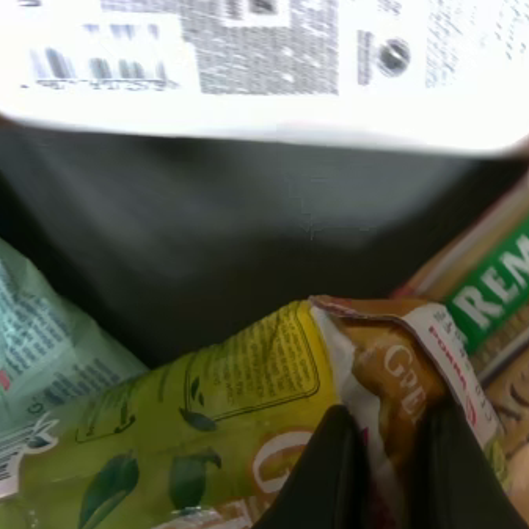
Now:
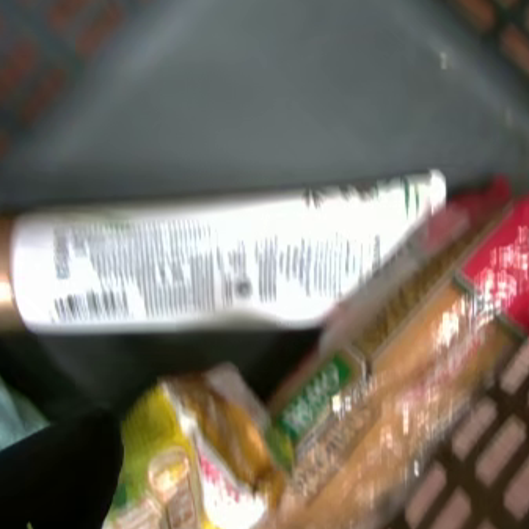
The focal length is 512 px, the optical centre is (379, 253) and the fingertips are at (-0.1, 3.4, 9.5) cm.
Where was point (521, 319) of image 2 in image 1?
out of view
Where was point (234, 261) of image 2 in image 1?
out of view
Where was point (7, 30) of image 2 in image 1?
out of view
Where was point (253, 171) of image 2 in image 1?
out of view
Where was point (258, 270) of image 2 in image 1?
[425, 12]
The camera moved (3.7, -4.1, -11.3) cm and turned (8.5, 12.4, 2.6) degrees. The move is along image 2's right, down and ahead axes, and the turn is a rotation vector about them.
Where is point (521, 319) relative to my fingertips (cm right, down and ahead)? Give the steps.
Match in image 1: out of view, so can't triangulate
Estimated depth: about 22.4 cm
Right of the camera = (x - centre x) * depth / focal length = (521 - 379) * 22.4 / 512 = 6.2 cm
Down from the camera = (y - centre y) * depth / focal length = (319 - 253) * 22.4 / 512 = 2.9 cm
Offset = (right, down, depth) - fingertips = (6.2, 2.9, 22.4) - (-0.1, 3.4, 9.5) = (6.3, -0.5, 12.9) cm
Between the fingers? no
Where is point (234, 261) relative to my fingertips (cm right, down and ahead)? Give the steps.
Match in image 1: out of view, so can't triangulate
Estimated depth: about 22.0 cm
Right of the camera = (x - centre x) * depth / focal length = (234 - 379) * 22.0 / 512 = -6.2 cm
Down from the camera = (y - centre y) * depth / focal length = (261 - 253) * 22.0 / 512 = 0.3 cm
Offset = (right, down, depth) - fingertips = (-6.2, 0.3, 22.0) - (-0.1, 3.4, 9.5) = (-6.1, -3.1, 12.5) cm
Between the fingers? no
